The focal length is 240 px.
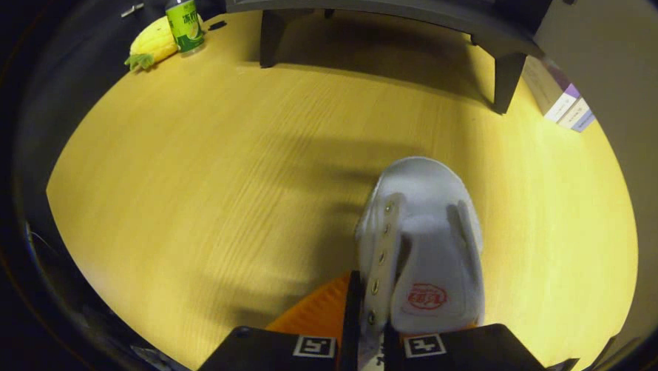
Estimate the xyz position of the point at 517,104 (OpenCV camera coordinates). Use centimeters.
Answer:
(26.8, -13.5, 25.5)

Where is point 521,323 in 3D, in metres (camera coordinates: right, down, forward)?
(0.158, 0.146, 0.127)

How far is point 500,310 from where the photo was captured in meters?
0.14

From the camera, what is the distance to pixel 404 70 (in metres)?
0.29

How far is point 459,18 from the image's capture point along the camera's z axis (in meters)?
0.15

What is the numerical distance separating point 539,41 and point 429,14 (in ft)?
0.40

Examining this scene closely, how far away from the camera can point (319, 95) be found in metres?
0.27

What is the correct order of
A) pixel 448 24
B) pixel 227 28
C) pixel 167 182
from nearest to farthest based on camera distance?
pixel 448 24 → pixel 167 182 → pixel 227 28

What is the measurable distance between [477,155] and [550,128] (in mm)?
174

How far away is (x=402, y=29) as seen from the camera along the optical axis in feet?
1.23

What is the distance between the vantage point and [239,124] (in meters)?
0.26

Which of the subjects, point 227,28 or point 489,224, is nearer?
point 489,224

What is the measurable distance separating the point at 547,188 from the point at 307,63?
36.7 centimetres

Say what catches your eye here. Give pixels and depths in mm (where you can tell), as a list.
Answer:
- green drink bottle [183, 21]
- yellow corn-shaped toy [152, 42]
- white canvas shoe [419, 247]
- wooden table [204, 165]: 236 mm

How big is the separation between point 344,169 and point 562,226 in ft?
0.81

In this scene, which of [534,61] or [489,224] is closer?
[489,224]

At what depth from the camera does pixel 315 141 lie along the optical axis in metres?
0.24

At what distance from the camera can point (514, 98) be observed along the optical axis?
0.26 metres
